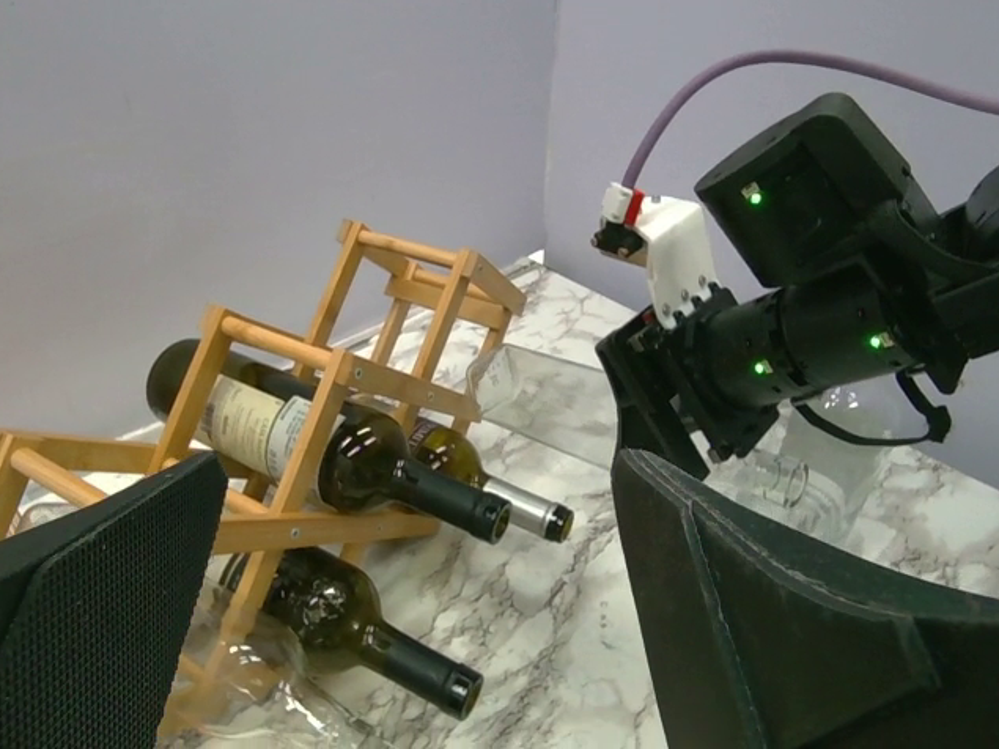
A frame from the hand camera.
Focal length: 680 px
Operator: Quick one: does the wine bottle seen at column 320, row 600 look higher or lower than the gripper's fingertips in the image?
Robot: The wine bottle seen at column 320, row 600 is lower in the image.
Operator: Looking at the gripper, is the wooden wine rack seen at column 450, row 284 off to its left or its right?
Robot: Right, as far as I can tell.
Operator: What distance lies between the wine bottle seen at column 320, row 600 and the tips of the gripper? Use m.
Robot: Approximately 0.319 meters.
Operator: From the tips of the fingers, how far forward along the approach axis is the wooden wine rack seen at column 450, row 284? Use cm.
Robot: 30.4 centimeters in the pointing direction.
